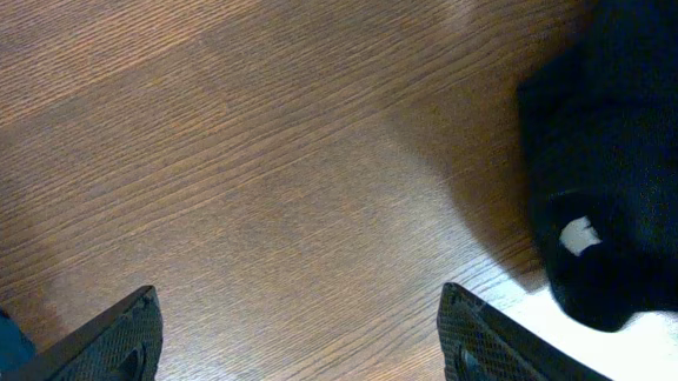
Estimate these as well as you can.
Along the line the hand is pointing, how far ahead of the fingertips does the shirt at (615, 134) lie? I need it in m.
0.159
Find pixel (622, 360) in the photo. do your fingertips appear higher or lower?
higher
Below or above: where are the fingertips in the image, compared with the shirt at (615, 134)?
below
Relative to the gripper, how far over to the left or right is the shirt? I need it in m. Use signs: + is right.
+0.202
